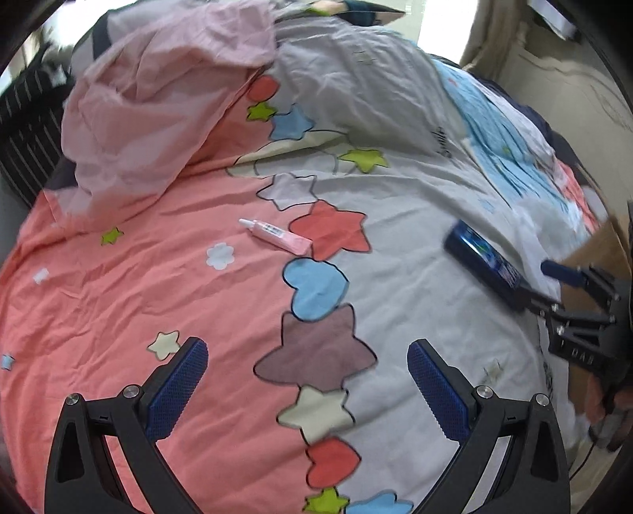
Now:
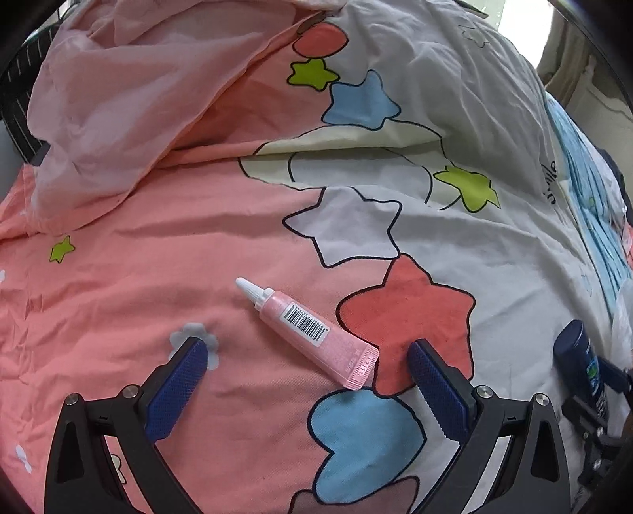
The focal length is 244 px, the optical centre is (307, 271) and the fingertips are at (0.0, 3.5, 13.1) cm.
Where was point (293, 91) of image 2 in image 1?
[250, 123]
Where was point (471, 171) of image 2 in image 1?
[368, 149]
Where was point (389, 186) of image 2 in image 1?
[311, 168]
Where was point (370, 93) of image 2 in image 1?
[294, 118]
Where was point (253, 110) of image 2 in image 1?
[228, 138]
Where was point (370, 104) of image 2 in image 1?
[295, 125]
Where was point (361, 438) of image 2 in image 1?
[311, 280]
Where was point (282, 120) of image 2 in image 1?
[246, 142]
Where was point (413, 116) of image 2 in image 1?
[322, 125]
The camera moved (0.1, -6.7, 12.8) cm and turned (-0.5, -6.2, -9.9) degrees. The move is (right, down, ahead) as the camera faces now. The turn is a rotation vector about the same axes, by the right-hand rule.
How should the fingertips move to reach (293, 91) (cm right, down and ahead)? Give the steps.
Same point in image 1: (250, 123)
Lens distortion: too large to triangulate
Estimated depth ~ 14.8 cm
Right of the camera ~ -1.1 cm
Down from the camera ~ -13.6 cm
Offset = (right, down, depth) - fingertips = (-1.1, -13.6, 14.8) - (0.0, 3.5, 13.1) = (-1.1, -17.1, 1.7) cm
Between the fingers? no
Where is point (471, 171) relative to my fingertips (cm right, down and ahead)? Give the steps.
Same point in image 1: (368, 149)
Lens distortion: too large to triangulate
Estimated depth ~ 16.8 cm
Right of the camera ~ 14.6 cm
Down from the camera ~ -8.9 cm
Offset = (right, down, depth) - fingertips = (14.6, -8.9, 16.8) - (0.0, 3.5, 13.1) = (14.6, -12.4, 3.7) cm
Between the fingers? no
